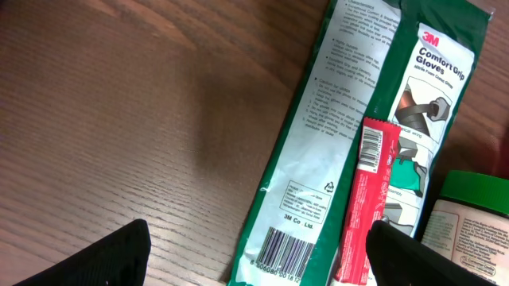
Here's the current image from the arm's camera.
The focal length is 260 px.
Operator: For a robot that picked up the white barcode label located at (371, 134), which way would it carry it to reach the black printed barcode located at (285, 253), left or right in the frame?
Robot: left
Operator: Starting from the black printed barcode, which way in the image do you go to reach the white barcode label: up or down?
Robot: up
